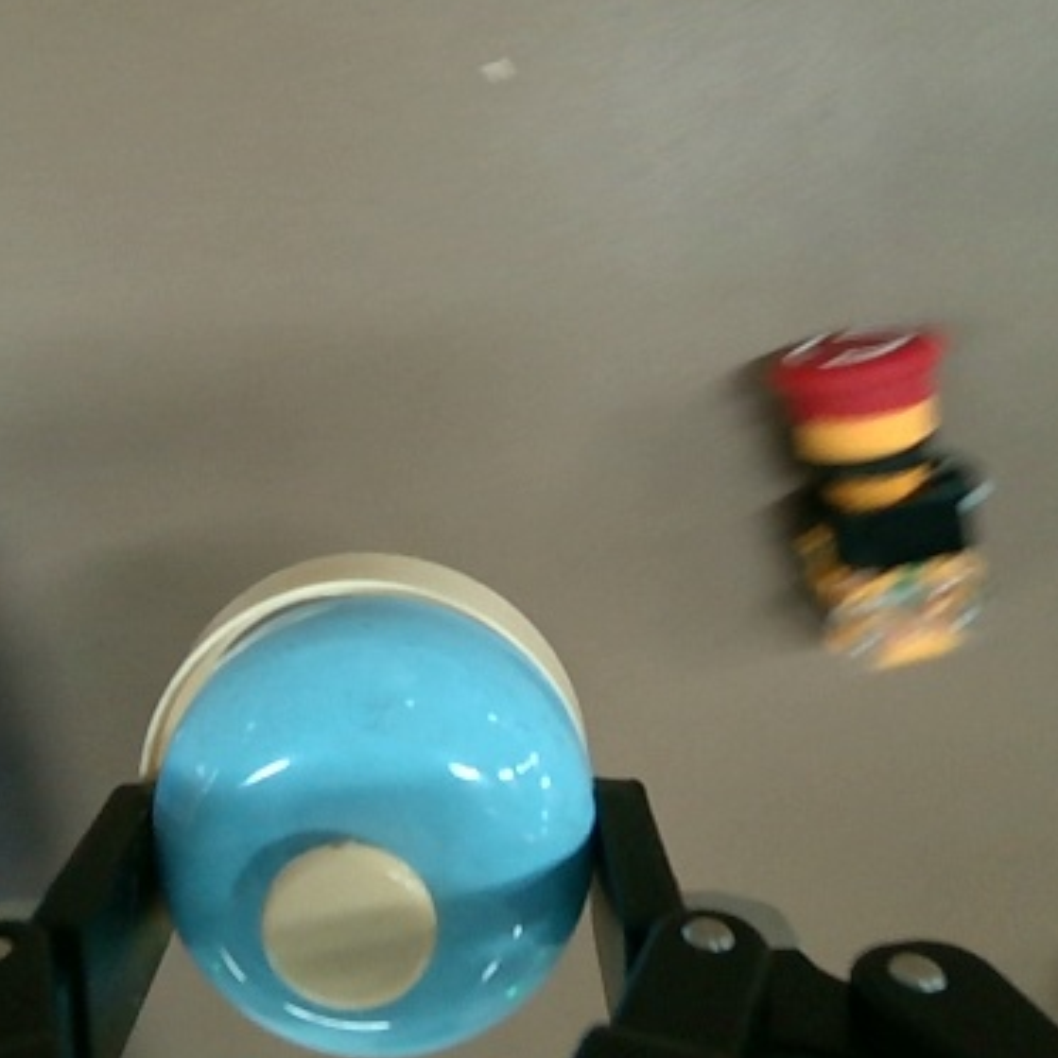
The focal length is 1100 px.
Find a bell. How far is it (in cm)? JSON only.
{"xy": [387, 738], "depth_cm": 12.8}
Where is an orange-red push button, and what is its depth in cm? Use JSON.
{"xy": [869, 494], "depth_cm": 25.9}
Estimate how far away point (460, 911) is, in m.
0.13
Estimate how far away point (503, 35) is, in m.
0.27
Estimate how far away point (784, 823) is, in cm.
29.9
